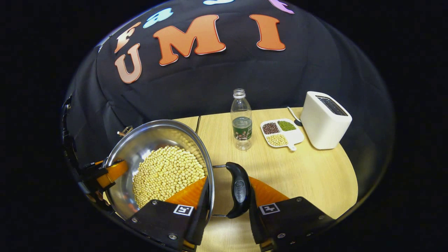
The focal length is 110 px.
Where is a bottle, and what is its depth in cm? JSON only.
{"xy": [240, 110], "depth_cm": 28.4}
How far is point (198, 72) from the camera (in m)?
0.497
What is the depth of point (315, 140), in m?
0.291
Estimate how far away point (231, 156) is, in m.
0.371
